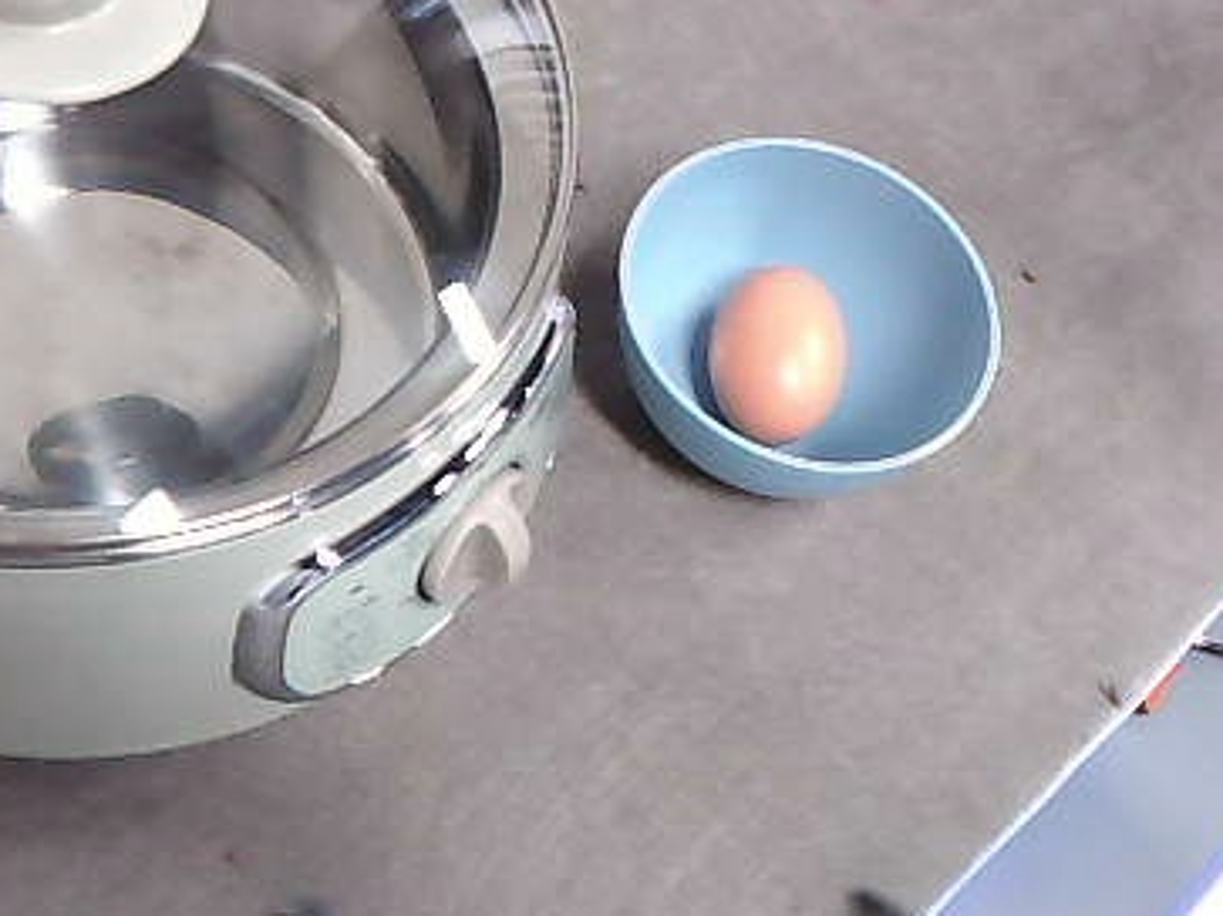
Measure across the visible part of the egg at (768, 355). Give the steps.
Actual size ≈ 4.3 cm
Edge pixels: (709, 355), (847, 355)
Size in the image = 847 − 709 = 138 px
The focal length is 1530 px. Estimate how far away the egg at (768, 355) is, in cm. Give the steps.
Distance from the camera = focal length × actual size / size in the image = 1530 × 4.3 / 138 = 47.7 cm
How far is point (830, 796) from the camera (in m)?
0.46
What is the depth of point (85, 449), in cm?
43.5
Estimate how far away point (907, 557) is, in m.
0.49
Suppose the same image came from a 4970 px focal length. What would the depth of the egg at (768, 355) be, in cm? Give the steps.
Distance from the camera = focal length × actual size / size in the image = 4970 × 4.3 / 138 = 154.9 cm
